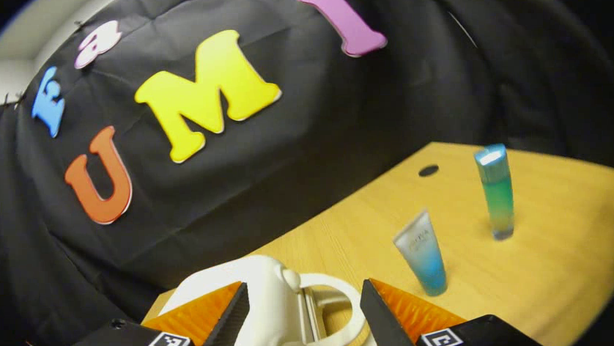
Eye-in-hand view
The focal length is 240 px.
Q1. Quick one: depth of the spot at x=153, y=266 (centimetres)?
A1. approximately 56 centimetres

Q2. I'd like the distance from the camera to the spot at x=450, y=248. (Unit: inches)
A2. approximately 11 inches

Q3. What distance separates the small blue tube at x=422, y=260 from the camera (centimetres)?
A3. approximately 20 centimetres

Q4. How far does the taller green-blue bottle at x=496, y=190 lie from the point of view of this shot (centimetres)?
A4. approximately 20 centimetres

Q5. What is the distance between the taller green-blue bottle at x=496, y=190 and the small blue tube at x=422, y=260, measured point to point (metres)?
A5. approximately 0.13 metres

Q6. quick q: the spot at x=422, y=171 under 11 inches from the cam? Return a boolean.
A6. false

